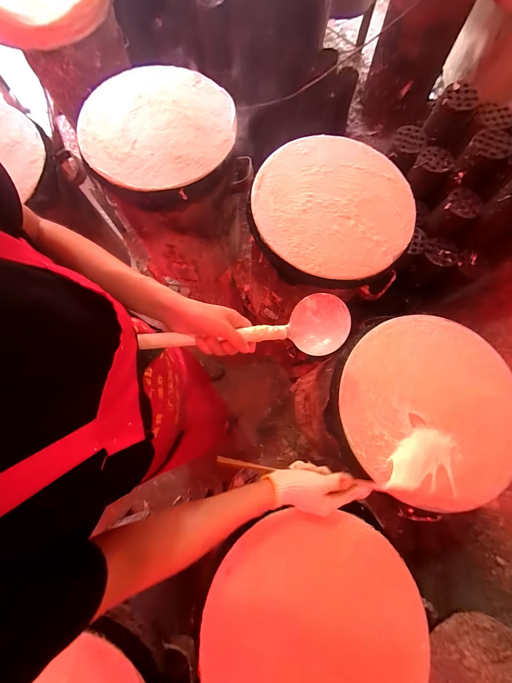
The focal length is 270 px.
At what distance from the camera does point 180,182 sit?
0.609m

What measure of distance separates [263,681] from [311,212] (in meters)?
0.870

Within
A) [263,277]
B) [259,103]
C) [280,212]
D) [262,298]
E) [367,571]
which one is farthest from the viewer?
[259,103]

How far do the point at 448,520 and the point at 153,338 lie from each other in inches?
52.88

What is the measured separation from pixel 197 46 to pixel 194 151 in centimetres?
71.3

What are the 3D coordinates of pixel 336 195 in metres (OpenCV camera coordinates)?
(0.185, -0.334, 0.612)

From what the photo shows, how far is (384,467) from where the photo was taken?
1.651 feet

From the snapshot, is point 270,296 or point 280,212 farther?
point 270,296

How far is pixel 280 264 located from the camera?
0.605 metres

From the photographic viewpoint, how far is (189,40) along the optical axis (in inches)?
37.79

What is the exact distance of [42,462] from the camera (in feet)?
0.619

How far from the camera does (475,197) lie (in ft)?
2.504

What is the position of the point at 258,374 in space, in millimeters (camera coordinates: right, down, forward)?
(14, 166, 1352)

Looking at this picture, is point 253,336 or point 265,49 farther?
point 265,49

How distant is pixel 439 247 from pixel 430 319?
1.272 feet

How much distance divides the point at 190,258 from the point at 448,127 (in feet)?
2.787

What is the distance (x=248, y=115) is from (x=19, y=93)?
1328mm

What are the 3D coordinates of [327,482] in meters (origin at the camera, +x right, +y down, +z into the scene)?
(0.116, 0.227, 0.433)

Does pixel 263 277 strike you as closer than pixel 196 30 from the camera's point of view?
Yes

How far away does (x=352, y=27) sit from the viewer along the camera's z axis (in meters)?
1.727

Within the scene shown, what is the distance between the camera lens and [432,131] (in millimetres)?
793

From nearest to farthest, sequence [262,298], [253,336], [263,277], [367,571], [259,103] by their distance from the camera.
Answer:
[253,336], [367,571], [263,277], [262,298], [259,103]

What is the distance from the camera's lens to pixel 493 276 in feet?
3.288
